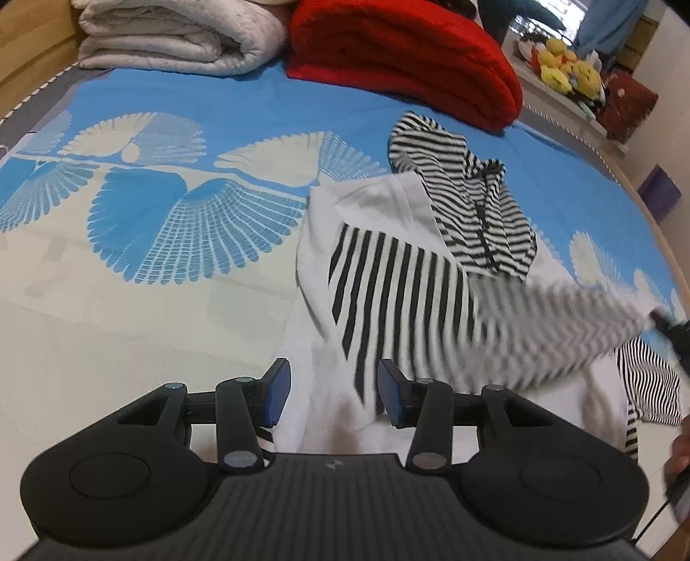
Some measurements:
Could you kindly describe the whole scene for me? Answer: A black gripper is positioned over a bed where a striped garment with white parts is spread out, with part of the fabric blurred as if it is being moved. Folded bedding is stacked at the far end of the bed. Some yellow plush toys sit on a ledge in the background.
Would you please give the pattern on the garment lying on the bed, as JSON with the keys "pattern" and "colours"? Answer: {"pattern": "stripes", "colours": ["black", "white"]}
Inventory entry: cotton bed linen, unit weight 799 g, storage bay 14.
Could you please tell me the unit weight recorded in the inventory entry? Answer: The recorded unit weight is 799 g.
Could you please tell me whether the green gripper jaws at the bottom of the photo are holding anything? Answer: The jaws are black, and they're empty.
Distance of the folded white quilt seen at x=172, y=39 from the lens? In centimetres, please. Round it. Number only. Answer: 46
